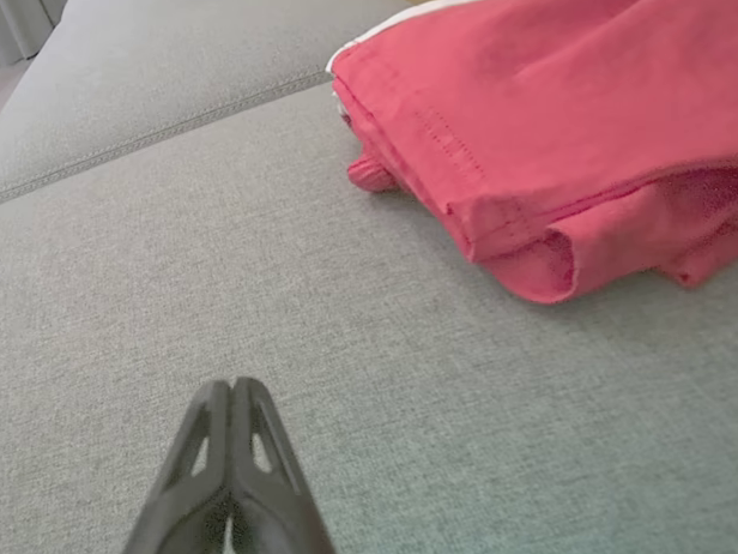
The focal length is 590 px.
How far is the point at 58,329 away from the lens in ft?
0.742

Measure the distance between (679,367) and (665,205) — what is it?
0.150 ft

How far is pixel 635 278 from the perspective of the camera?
209 millimetres

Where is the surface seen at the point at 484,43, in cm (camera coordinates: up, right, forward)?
(8.5, 4.0, 24.5)

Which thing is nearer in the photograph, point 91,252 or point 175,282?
point 175,282

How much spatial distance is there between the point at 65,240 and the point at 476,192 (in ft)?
0.690

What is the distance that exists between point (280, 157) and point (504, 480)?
0.218 meters

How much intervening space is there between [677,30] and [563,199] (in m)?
0.081

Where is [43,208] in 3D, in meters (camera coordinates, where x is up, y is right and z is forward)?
(0.046, -0.203, 0.346)

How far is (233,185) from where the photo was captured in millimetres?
307

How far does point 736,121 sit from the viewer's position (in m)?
0.198

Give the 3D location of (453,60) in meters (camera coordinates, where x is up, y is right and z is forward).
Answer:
(0.079, 0.029, 0.242)

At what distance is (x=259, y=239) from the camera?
0.256m

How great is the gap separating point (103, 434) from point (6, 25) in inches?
150.91

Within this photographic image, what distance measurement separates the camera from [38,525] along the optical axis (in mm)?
155

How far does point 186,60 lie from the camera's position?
0.633 m

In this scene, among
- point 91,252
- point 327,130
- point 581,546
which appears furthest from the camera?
point 327,130

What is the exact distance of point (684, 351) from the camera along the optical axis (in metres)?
0.185

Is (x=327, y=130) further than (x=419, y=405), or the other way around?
(x=327, y=130)

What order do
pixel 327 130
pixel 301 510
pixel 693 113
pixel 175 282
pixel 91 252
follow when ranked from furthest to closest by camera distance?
pixel 327 130, pixel 91 252, pixel 175 282, pixel 693 113, pixel 301 510

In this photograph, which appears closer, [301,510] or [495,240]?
[301,510]

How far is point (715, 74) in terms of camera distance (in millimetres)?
218

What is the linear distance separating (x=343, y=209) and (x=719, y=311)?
137 millimetres
